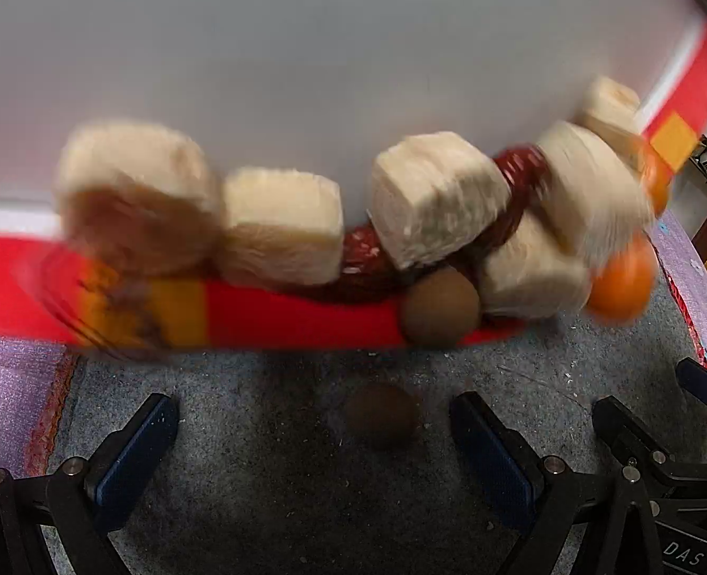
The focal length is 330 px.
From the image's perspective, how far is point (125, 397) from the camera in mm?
99

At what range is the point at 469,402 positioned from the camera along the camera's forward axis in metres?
0.100

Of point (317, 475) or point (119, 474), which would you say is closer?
point (119, 474)

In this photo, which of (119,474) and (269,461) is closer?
(119,474)

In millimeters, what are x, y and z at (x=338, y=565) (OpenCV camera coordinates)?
(-2, 92, 79)

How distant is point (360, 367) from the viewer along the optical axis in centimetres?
12.1

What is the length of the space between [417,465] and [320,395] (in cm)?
4.4

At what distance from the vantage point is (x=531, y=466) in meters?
0.066

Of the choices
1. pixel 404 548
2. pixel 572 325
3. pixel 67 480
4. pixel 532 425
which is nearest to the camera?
pixel 67 480

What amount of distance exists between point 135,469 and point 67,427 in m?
0.060

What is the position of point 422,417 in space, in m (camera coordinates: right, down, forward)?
(0.026, 0.047, 0.112)

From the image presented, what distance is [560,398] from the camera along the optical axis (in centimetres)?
11.9

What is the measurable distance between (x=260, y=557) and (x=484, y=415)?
0.285 feet

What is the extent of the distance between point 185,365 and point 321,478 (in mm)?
67

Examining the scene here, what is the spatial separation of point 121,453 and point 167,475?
0.035 meters

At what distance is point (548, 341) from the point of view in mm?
136

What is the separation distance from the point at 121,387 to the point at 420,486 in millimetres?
121

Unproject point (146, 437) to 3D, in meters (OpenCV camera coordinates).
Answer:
(-0.061, 0.045, 0.075)

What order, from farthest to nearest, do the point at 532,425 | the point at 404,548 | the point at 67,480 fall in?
the point at 532,425, the point at 404,548, the point at 67,480

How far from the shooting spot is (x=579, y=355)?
5.22 inches

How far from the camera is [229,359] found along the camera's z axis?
0.381 feet

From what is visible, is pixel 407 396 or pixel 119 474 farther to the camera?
pixel 407 396

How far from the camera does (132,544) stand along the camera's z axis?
0.067 metres
